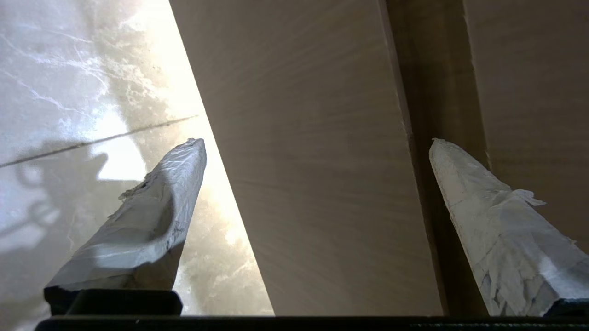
Query: Depth estimate for the point at x=320, y=199, please.
Result: 20.3 cm.
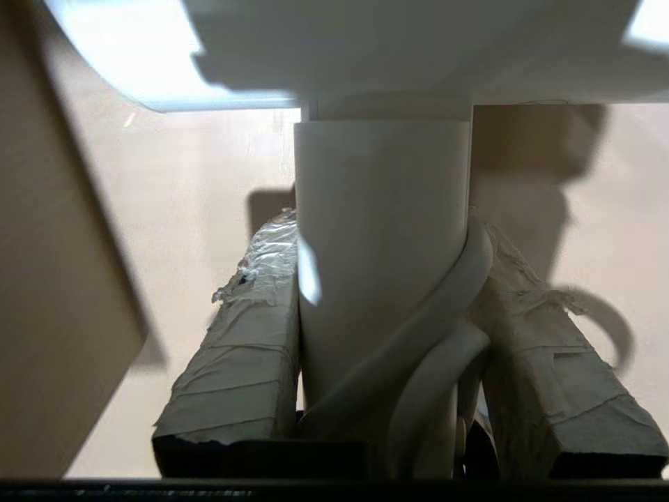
Query: Depth estimate for the point at x=179, y=235, please.
Result: 17.5 cm.
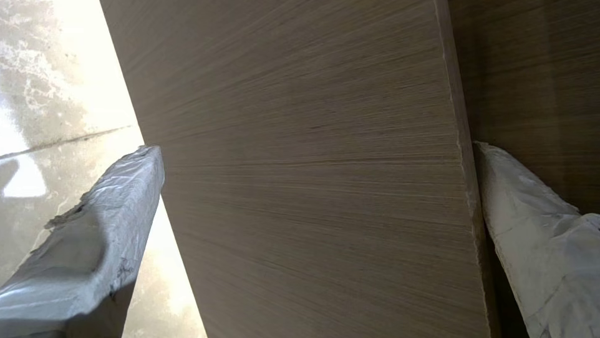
Query: Depth estimate for the point at x=421, y=300, please.
Result: 13.0 cm.
